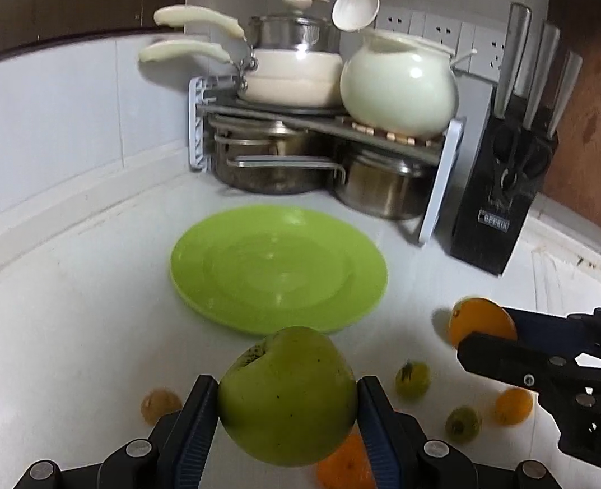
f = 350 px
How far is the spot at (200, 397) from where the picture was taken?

around 0.10 m

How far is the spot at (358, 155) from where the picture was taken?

around 0.47 m

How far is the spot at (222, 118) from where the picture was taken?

around 0.47 m

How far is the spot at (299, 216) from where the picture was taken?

around 0.43 m

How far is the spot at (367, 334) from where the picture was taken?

around 0.30 m

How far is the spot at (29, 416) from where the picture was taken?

around 0.17 m

